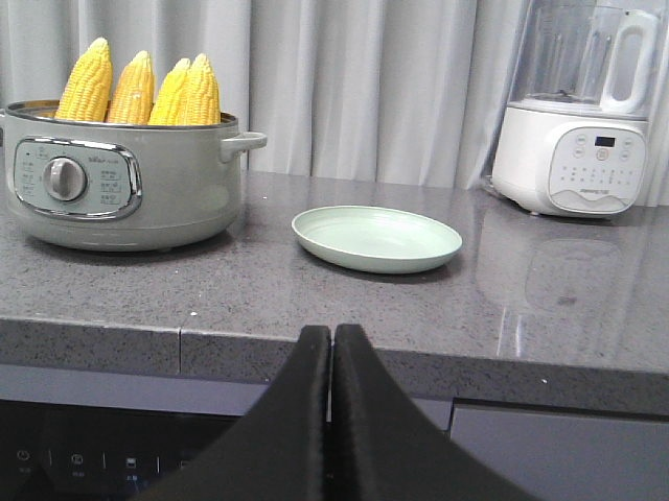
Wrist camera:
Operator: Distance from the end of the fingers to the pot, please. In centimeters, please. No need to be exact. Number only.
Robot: 43
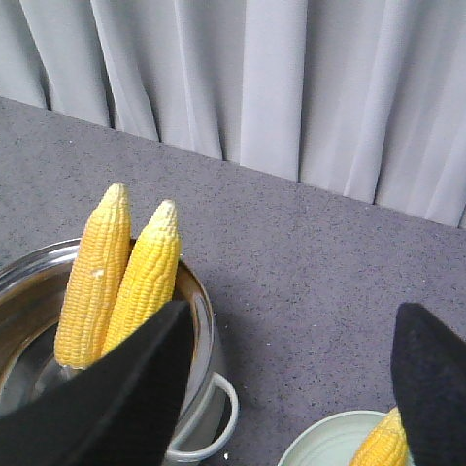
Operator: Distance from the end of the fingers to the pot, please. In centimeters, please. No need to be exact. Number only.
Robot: 44
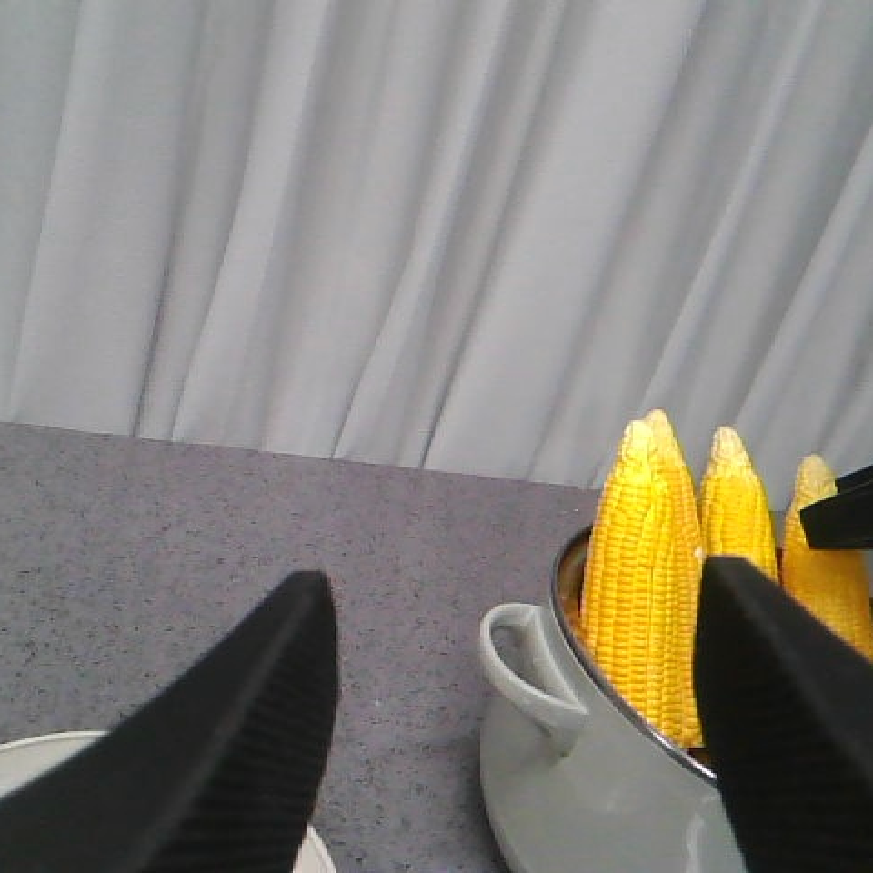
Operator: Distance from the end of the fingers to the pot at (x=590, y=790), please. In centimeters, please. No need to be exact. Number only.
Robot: 29
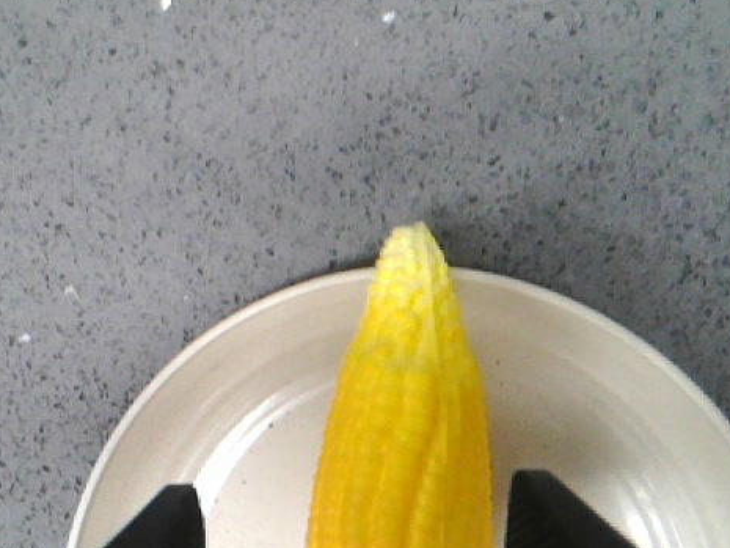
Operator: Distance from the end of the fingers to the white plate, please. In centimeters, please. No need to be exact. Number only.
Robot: 11
